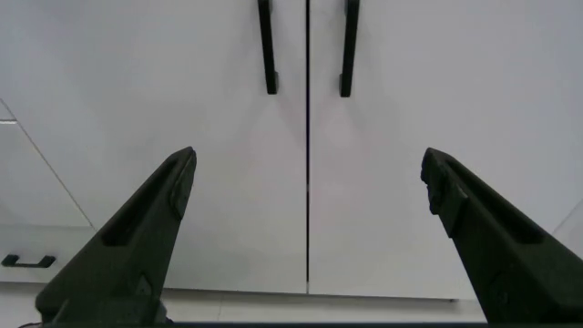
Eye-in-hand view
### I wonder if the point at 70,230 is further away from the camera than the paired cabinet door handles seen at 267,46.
Yes.

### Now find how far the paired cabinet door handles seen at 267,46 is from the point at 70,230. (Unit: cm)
53.0 centimeters.

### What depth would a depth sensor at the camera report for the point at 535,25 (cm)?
26.8 centimeters.

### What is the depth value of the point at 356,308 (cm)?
63.0 centimeters.

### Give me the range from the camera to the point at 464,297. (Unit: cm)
58.7 centimeters.

